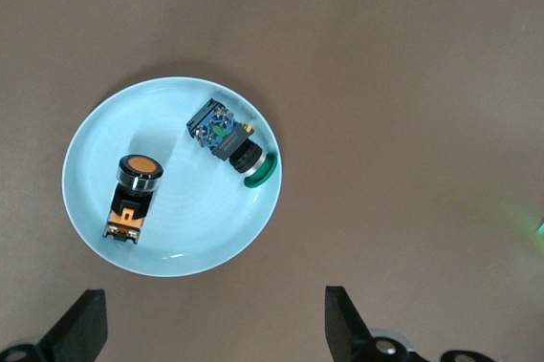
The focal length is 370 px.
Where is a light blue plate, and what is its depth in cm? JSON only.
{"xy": [205, 217], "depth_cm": 35.5}
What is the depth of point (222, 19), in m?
0.300
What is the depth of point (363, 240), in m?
0.415
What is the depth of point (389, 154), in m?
0.385
